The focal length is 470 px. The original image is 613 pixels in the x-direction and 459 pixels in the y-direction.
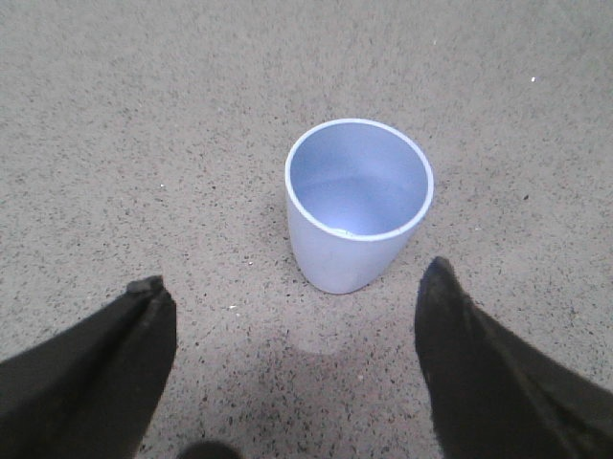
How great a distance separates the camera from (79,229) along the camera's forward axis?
13.25 inches

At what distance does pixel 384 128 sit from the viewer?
0.264 m

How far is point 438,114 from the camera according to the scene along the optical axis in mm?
420

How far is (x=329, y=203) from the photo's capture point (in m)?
0.328

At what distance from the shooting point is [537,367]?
78 millimetres

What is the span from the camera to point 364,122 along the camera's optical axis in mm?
265

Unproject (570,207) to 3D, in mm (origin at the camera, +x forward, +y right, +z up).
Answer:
(374, 207, 1)

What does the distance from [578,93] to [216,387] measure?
16.19 inches

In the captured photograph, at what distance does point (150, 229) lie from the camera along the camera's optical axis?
0.340m

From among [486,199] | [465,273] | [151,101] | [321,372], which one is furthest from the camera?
[151,101]

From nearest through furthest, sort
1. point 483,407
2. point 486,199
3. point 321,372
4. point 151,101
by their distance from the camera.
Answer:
point 483,407
point 321,372
point 486,199
point 151,101

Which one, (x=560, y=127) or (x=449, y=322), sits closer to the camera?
(x=449, y=322)

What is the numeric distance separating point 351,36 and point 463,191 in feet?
0.660

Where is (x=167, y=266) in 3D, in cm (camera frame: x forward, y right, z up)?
(32.6, -9.7, -4.0)

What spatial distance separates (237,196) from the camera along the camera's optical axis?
36.0 cm

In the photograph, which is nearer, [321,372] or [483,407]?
[483,407]

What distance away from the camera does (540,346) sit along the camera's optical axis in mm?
311

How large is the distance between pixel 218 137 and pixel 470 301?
324 millimetres

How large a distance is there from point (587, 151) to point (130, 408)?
0.428 meters

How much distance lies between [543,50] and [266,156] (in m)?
0.310

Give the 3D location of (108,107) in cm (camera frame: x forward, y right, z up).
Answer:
(40.0, -16.8, 8.5)

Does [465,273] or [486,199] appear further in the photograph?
[486,199]

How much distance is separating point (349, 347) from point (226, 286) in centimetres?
9.2
